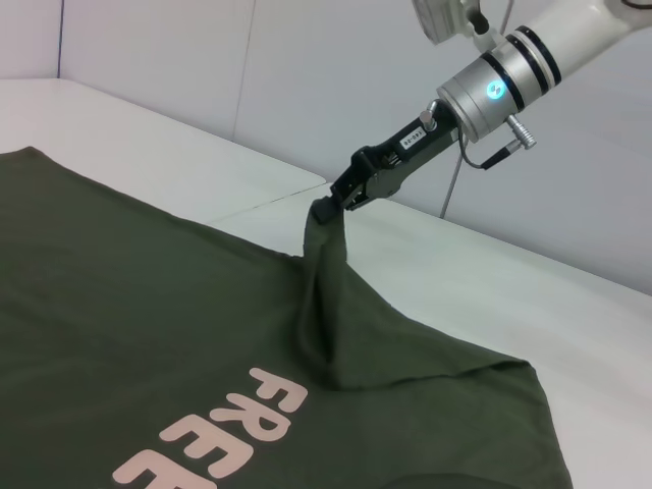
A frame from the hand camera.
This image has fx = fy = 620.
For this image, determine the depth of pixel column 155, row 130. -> Roughly 970 millimetres from the viewpoint.
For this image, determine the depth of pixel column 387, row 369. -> Roughly 488 millimetres from the viewpoint.
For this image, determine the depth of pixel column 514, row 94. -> Roughly 496 millimetres from the viewpoint.
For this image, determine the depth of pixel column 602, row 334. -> Roughly 653 millimetres from the viewpoint.
